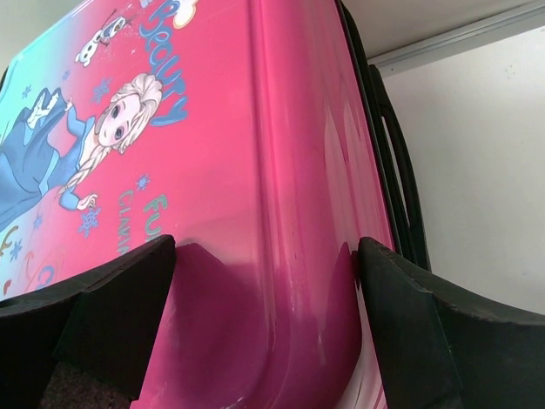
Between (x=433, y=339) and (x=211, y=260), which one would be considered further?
(x=211, y=260)

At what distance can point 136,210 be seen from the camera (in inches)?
6.87

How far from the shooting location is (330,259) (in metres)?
0.124

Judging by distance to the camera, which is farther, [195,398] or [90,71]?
[90,71]

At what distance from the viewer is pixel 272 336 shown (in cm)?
11.8

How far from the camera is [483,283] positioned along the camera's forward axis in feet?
0.915

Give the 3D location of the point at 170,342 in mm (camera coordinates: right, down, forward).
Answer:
(-42, 57, 142)

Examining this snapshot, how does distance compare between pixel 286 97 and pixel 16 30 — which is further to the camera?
pixel 16 30

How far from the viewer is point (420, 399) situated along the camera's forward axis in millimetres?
84

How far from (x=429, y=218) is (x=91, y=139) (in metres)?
0.286

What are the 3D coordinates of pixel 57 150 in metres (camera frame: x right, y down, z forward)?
(-0.150, -0.038, 0.238)

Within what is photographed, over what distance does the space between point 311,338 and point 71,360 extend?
0.226 ft

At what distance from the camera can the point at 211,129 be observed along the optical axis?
160mm

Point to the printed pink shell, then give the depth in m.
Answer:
(253,151), 0.143 m

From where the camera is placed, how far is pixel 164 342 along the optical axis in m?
0.144

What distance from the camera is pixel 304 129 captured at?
13.8 cm

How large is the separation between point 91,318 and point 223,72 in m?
0.124

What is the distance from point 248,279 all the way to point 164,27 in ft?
0.541
